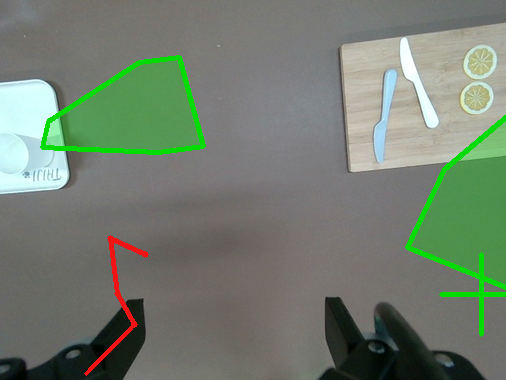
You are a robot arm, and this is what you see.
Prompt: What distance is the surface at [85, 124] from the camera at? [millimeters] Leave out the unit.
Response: 619

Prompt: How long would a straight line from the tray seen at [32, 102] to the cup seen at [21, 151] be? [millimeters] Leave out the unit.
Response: 120

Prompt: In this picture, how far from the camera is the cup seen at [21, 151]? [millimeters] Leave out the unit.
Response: 558

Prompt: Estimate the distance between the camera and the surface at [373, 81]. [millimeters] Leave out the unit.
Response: 574

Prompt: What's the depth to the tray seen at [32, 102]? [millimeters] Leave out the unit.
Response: 611

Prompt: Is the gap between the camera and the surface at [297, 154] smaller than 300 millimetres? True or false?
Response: false

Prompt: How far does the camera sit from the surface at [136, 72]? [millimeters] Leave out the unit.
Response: 600

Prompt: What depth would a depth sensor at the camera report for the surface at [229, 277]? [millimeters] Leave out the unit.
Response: 654

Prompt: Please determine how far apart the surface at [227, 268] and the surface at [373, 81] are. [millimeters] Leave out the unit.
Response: 473

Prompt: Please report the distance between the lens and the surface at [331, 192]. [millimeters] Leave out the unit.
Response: 619

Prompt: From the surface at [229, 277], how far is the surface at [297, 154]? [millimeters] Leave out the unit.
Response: 295

